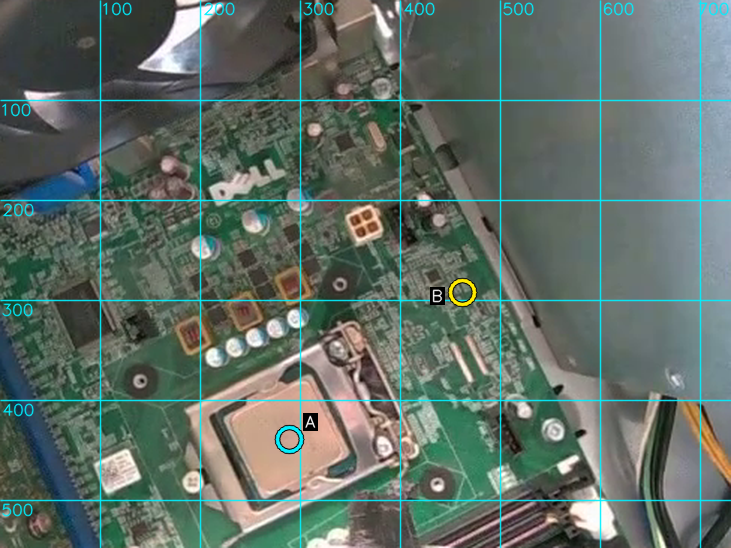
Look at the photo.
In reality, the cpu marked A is 3.2 centimetres wide.
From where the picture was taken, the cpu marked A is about 19.5 centimetres away.
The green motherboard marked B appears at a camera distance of 20.7 centimetres.
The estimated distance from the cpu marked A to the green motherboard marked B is 7.7 centimetres.
